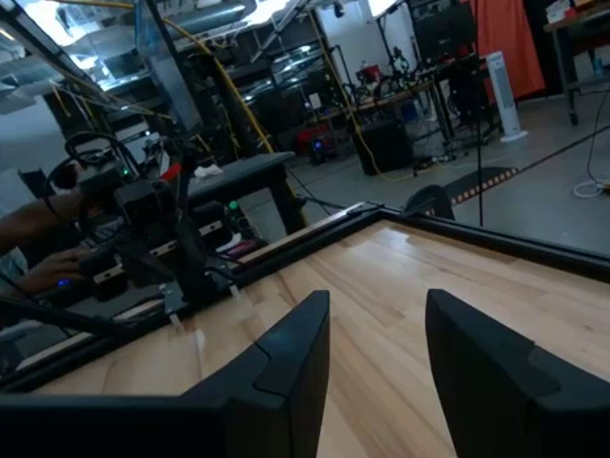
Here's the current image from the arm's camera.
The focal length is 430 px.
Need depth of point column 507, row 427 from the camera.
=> Around 6.3 centimeters
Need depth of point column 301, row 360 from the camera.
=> Around 6.9 centimeters
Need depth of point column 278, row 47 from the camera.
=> Around 509.8 centimeters
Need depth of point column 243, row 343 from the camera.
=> Around 54.4 centimeters
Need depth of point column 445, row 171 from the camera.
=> Around 370.0 centimeters
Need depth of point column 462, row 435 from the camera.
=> Around 8.0 centimeters
